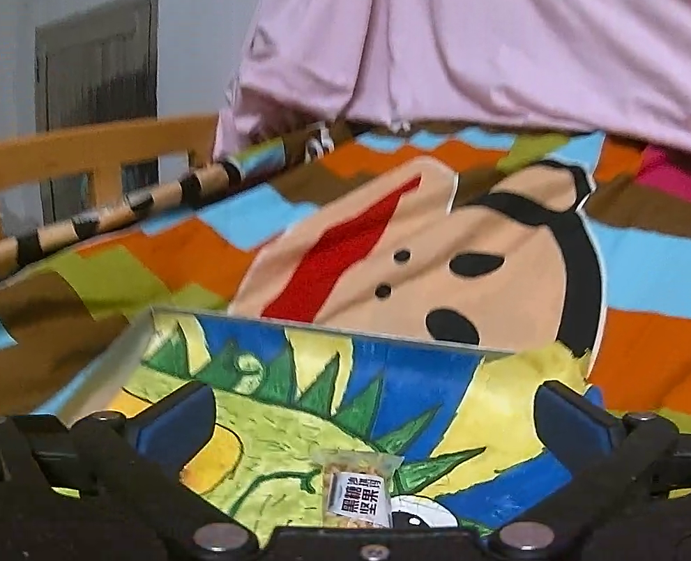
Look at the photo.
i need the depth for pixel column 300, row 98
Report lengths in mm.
737 millimeters
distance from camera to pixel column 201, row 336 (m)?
0.412 meters
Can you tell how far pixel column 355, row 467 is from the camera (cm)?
28.7 centimeters
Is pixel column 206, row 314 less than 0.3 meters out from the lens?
No
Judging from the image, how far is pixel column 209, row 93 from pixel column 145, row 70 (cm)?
31.2 centimeters
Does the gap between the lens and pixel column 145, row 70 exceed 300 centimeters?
No
